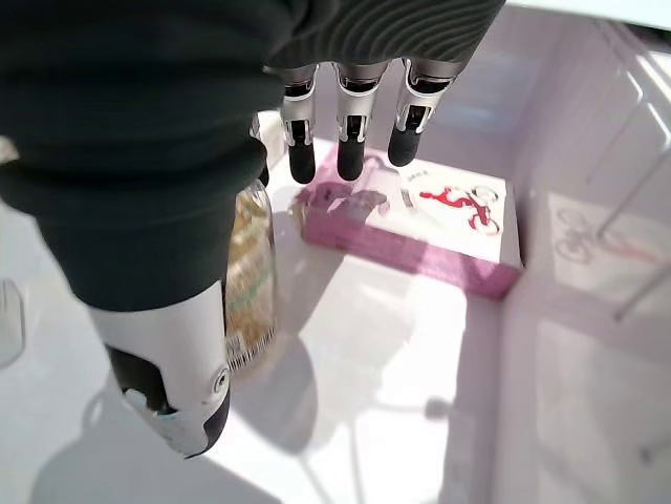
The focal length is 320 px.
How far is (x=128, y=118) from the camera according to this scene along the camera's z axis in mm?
39

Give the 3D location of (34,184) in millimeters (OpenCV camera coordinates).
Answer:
(-38, -9, 41)

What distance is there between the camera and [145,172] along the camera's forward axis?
0.044 m

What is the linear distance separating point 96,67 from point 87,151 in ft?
0.034

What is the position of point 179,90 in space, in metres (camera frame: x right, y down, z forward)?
(-0.019, -0.020, 0.040)

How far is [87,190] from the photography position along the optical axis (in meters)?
0.042

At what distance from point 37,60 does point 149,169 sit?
0.050 ft

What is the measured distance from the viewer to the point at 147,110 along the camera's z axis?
0.039m

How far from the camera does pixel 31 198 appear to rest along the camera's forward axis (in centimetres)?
4.2

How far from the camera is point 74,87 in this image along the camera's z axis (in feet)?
0.120

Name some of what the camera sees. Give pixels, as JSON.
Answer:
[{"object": "pink box", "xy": [440, 237]}, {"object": "amber bottle", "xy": [250, 272]}]

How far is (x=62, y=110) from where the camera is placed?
0.122 ft

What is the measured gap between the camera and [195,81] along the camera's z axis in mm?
41
